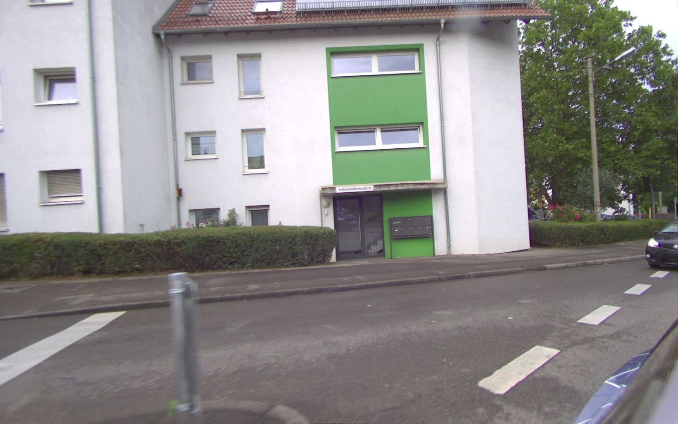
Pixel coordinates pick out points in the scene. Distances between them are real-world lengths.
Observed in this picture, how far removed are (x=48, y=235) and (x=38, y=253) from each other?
0.47 metres

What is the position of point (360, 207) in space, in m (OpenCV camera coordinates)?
(1.00, -0.03, 13.32)

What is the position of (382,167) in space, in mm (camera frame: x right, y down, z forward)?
(1805, -1454, 13136)

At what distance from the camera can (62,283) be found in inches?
329

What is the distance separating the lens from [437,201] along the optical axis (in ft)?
43.3

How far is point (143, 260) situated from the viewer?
930 centimetres

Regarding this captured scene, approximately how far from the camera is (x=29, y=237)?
28.2 ft

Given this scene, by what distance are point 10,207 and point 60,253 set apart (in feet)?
9.17

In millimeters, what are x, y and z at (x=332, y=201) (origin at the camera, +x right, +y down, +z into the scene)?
(-68, -241, 13080)

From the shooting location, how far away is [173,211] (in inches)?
509

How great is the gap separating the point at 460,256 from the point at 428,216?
69.4 inches

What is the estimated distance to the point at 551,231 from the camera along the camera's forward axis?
15258 mm

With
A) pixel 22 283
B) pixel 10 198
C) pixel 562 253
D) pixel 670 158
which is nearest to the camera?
pixel 22 283

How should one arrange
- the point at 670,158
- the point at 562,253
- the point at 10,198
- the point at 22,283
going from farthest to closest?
the point at 670,158
the point at 562,253
the point at 10,198
the point at 22,283

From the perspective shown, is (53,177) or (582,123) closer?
(53,177)

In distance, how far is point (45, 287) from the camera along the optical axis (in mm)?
8039

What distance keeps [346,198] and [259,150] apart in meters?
3.76

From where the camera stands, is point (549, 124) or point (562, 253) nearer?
point (562, 253)

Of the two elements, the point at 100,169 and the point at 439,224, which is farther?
the point at 439,224

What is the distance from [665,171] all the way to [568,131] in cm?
582

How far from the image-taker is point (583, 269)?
10097 millimetres

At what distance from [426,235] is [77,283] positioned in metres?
10.7

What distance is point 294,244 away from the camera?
10.3 m
